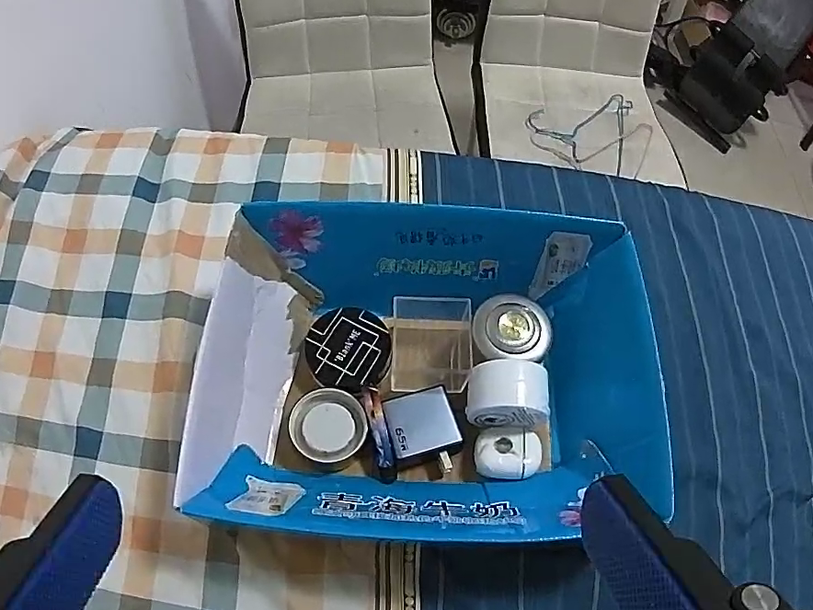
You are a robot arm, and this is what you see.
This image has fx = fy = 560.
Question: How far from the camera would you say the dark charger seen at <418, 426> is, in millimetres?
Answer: about 434 millimetres

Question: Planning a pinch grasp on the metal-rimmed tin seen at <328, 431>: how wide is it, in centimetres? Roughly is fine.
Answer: about 6 centimetres

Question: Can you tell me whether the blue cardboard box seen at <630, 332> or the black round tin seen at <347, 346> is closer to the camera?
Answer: the blue cardboard box

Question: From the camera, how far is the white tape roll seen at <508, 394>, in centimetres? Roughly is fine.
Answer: about 41 centimetres

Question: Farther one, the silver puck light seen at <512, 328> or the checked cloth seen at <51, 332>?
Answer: the checked cloth

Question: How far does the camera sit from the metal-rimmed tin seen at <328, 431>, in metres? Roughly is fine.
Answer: about 0.44 metres

